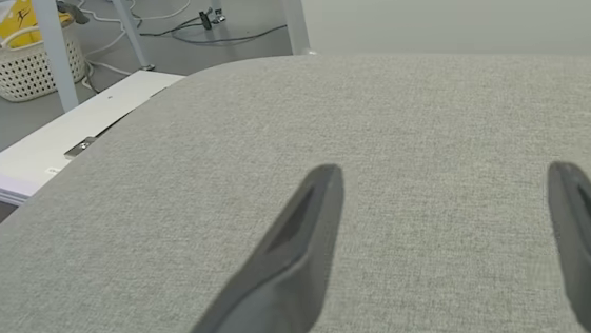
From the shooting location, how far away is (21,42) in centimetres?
145.0

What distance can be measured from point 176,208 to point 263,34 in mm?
1297

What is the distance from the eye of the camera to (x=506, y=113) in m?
0.327

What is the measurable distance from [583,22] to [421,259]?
49.8 cm

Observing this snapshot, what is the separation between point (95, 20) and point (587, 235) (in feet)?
6.462

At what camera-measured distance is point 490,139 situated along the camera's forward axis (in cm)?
30.7

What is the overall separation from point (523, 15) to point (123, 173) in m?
0.498

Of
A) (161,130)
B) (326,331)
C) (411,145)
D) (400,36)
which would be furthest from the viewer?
(400,36)

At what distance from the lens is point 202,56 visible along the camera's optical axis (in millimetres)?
1510

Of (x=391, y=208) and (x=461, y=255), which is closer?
(x=461, y=255)

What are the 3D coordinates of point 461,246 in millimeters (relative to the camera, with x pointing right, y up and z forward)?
(82, -40, 245)

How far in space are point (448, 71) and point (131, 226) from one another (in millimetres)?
255

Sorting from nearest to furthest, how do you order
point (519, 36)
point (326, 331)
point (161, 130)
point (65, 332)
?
point (326, 331)
point (65, 332)
point (161, 130)
point (519, 36)

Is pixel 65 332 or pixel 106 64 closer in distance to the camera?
pixel 65 332

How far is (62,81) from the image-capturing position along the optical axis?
1.174 metres

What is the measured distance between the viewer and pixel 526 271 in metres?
0.223

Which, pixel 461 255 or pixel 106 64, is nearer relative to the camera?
pixel 461 255

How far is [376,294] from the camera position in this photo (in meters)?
0.238

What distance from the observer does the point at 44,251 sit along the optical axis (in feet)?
1.087

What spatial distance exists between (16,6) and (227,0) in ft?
2.024

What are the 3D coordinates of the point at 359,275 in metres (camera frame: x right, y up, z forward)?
(0.031, -0.052, 0.249)

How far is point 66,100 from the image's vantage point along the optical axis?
1196 mm

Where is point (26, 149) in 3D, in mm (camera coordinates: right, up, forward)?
(-382, 28, 857)
